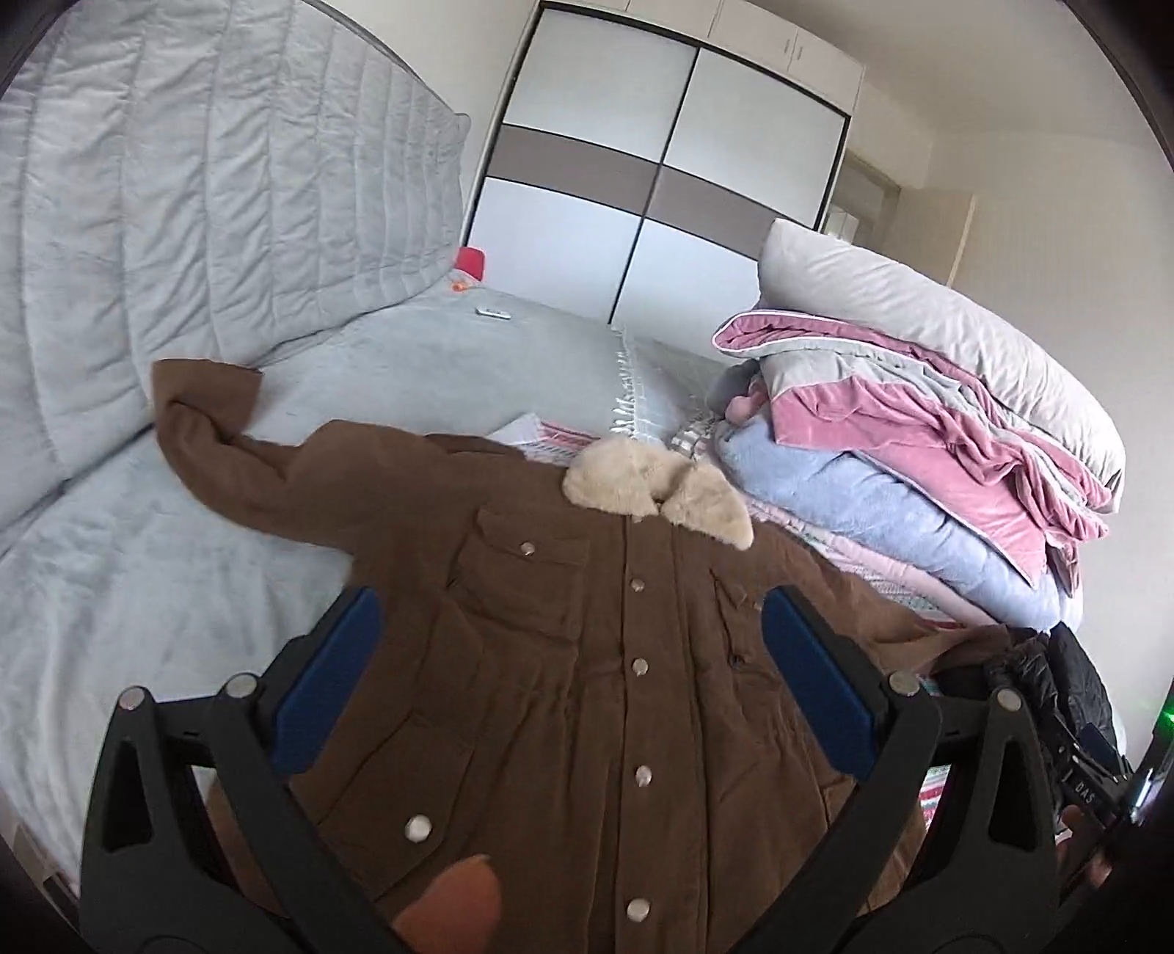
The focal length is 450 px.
**width of the chest pocket near (519, 574) more than 160 mm? Yes or no?**
No

**From the chest pocket near (519, 574), in which camera directions and by how much does the cream fur collar near (621, 475) lie? Left/right, up/down, forward/back please.**
Right by 115 mm, up by 90 mm and forward by 169 mm

